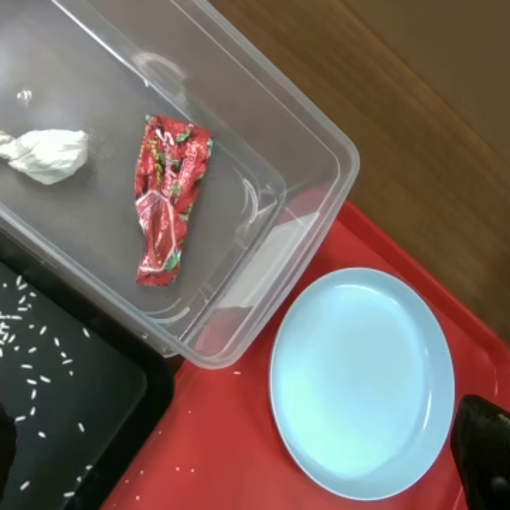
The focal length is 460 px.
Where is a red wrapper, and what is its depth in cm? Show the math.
Position in the image: (177, 143)
Opposite edges: (135, 196), (190, 209)
Size in the image = sqrt((190 - 135)**2 + (209 - 196)**2) = 57 px
Actual size ~ 4.2 cm
Depth = focal length * actual size / size in the image = 460 * 4.2 / 57 = 33.9 cm
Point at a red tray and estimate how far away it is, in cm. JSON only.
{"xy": [214, 465], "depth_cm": 33.5}
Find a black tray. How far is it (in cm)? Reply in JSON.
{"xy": [114, 397], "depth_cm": 31.8}
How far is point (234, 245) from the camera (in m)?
0.38
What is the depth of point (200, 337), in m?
0.32
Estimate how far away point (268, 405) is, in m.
0.36
